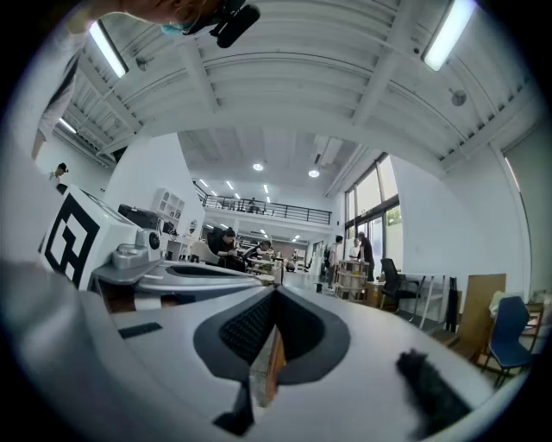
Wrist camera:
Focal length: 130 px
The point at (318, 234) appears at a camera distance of 6.89 m.
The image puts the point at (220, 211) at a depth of 6.62 m.
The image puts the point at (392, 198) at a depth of 2.90 m.
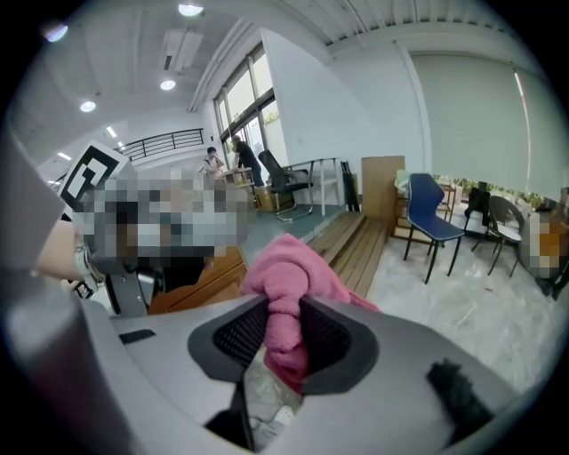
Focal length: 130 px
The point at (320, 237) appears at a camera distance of 1.41 m.
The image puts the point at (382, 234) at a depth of 1.39 m.
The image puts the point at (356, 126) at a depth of 1.50 m.
